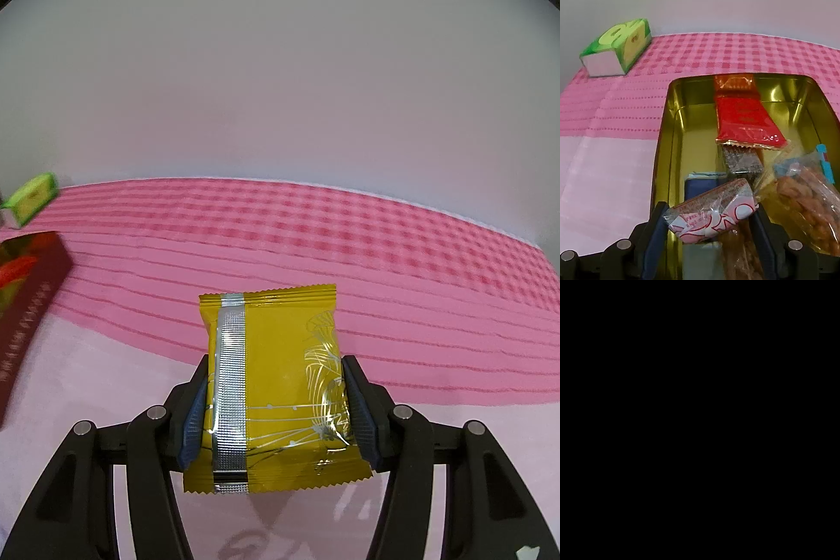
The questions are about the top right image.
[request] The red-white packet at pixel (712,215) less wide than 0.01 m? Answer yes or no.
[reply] No.
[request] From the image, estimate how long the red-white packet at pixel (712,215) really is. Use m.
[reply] The actual length of the red-white packet at pixel (712,215) is close to 0.047 m.
